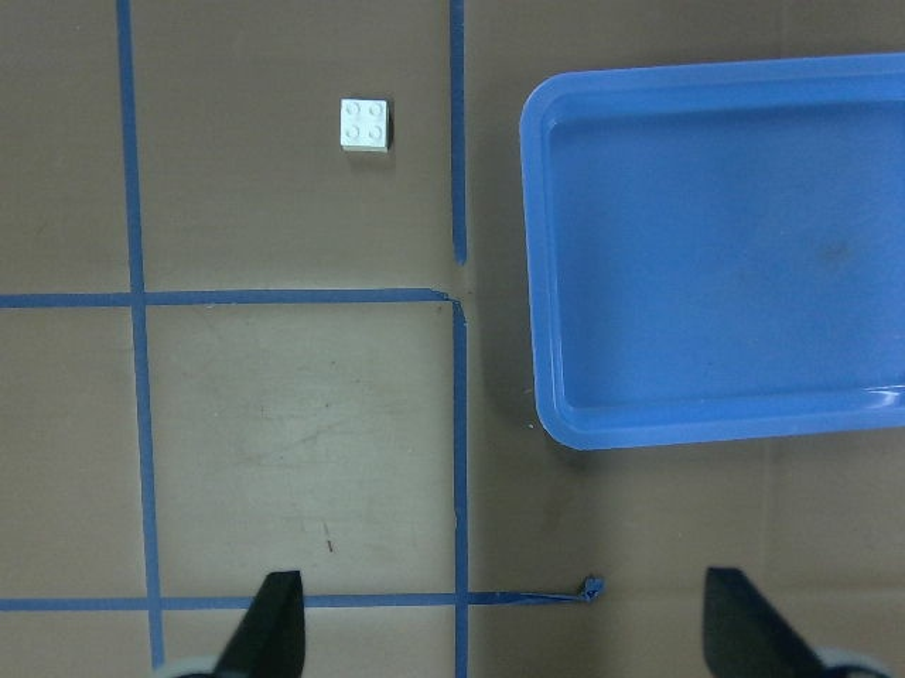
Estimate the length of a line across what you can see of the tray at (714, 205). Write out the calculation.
Physical size ≈ 26.5 cm
Opposite edges: (710, 64), (732, 439)
Size in pixels = √((732 - 710)² + (439 - 64)²) = 376 px
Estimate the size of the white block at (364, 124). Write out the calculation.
Physical size ≈ 3.6 cm
Opposite edges: (364, 99), (364, 150)
Size in pixels = 150 - 99 = 51 px
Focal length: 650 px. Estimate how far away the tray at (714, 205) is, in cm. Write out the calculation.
Distance from the camera = focal length · physical size / size in pixels = 650 · 26.5 / 376 = 45.8 cm
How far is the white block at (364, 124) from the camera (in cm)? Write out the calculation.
Distance from the camera = focal length · physical size / size in pixels = 650 · 3.6 / 51 = 45.9 cm
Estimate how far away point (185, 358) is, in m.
0.500
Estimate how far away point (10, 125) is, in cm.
48.2
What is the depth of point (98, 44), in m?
0.477
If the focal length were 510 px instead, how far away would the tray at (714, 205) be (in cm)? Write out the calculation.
Distance from the camera = focal length · physical size / size in pixels = 510 · 26.5 / 376 = 35.9 cm
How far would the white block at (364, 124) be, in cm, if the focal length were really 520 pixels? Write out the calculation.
Distance from the camera = focal length · physical size / size in pixels = 520 · 3.6 / 51 = 36.7 cm
